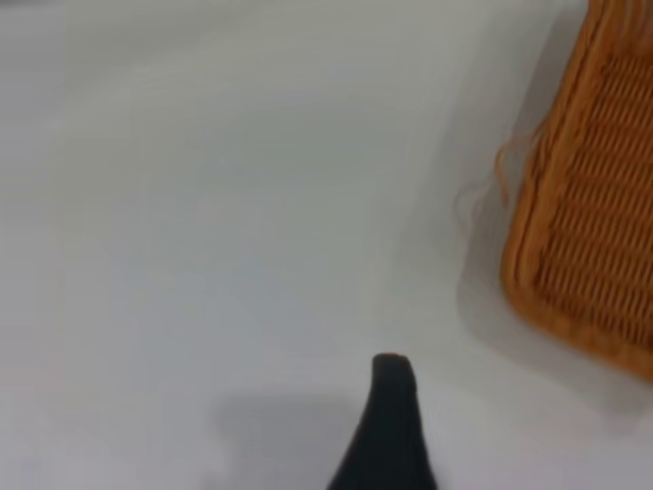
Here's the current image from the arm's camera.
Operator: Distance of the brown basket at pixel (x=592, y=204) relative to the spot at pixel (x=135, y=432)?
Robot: Approx. 36.4 cm
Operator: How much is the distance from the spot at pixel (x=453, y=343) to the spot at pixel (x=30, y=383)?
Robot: Approx. 30.8 cm
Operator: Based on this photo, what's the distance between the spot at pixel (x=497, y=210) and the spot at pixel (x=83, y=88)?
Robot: Approx. 35.5 cm
